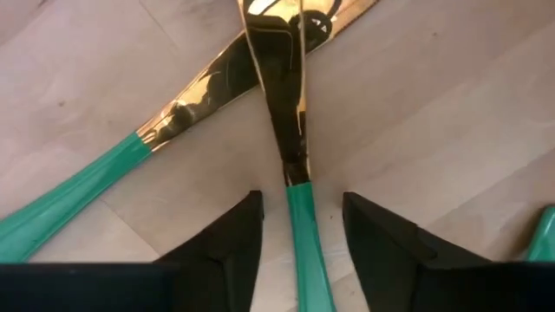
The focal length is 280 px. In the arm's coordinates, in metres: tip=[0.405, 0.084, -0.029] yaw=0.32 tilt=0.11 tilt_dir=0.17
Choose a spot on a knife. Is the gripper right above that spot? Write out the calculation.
Knife: pixel (282, 96)
Where the gripper would land: (305, 207)
Offset right in the picture ≈ -0.008 m
Offset up in the picture ≈ 0.042 m
Picture right, in the arm's axes = (cos(yaw), sin(yaw)) = (cos(0.32), sin(0.32)) = (0.949, 0.315)
Picture up, in the arm's axes = (-sin(yaw), cos(yaw)) = (-0.315, 0.949)
Move = offset right * picture right + offset up * picture up = -0.008 * (0.949, 0.315) + 0.042 * (-0.315, 0.949) = (-0.021, 0.037) m
Goal = tip + move = (0.405, 0.084) + (-0.021, 0.037) = (0.384, 0.121) m
Distance to move = sqrt((-0.021)^2 + 0.037^2) = 0.043 m
Lined up (within 0.02 m)? 0.043 >= 0.02, so no
